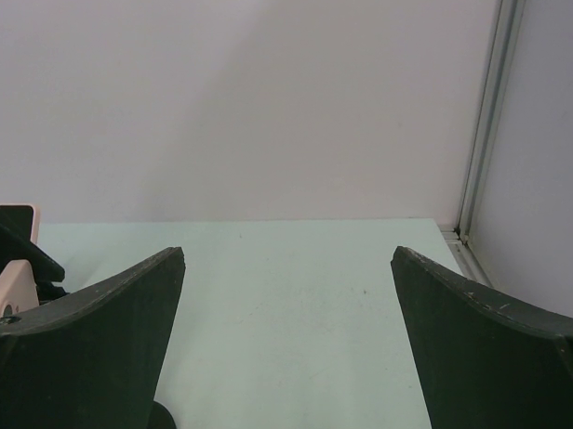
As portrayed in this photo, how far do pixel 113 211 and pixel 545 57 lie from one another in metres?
0.86

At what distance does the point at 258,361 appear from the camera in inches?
19.44

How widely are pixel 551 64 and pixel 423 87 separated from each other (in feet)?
0.65

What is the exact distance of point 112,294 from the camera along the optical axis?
0.09m

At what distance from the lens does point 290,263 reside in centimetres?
67.6

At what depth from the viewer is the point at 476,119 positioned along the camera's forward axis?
0.67 m

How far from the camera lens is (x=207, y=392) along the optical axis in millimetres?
458

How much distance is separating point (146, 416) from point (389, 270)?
0.57 metres

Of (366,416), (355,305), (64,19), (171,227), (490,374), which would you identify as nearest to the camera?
(490,374)

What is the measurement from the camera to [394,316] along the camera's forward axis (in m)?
0.55

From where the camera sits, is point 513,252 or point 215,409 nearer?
point 215,409

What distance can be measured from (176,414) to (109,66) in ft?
1.99

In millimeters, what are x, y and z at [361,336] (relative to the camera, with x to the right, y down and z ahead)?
(107, 175, 519)

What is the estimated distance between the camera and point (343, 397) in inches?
17.32

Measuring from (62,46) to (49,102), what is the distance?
11.9cm

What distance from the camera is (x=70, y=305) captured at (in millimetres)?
88

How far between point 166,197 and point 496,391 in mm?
801

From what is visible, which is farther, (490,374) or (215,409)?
(215,409)

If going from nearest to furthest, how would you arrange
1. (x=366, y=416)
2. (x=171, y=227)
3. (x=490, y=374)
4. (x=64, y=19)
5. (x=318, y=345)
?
(x=490, y=374)
(x=366, y=416)
(x=318, y=345)
(x=64, y=19)
(x=171, y=227)

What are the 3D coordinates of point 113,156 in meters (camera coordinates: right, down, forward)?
(-0.368, -0.123, 0.770)

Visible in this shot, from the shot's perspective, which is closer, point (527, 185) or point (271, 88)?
point (527, 185)

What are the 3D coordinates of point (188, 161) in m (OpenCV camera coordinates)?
(-0.205, -0.112, 0.760)

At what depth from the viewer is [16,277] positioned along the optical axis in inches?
11.18
